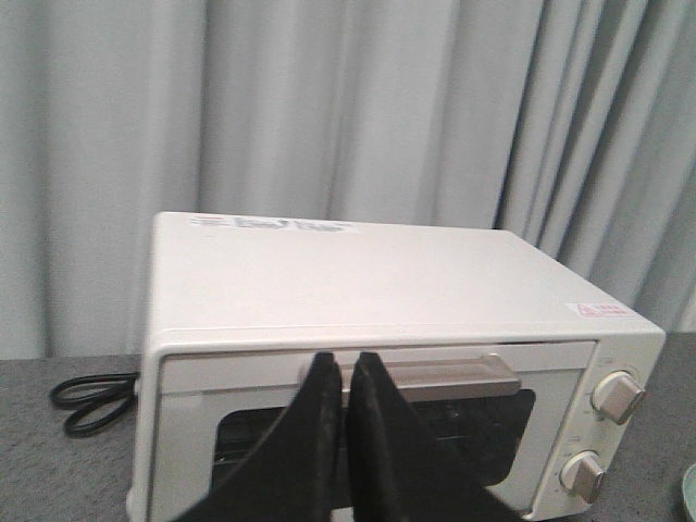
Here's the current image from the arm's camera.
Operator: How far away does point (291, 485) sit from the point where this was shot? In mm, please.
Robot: The camera sees point (291, 485) at a depth of 66 millimetres.
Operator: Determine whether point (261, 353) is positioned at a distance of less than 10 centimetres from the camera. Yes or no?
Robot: No.
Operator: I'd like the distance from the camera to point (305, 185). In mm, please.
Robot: Point (305, 185) lies at roughly 611 millimetres from the camera.
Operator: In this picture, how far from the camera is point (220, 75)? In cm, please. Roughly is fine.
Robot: The distance from the camera to point (220, 75) is 55 centimetres.
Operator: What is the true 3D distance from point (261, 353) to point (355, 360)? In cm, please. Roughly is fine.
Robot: The vector from point (261, 353) to point (355, 360) has a length of 20 centimetres.
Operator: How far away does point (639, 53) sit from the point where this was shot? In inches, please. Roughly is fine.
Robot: Point (639, 53) is at a depth of 27 inches.
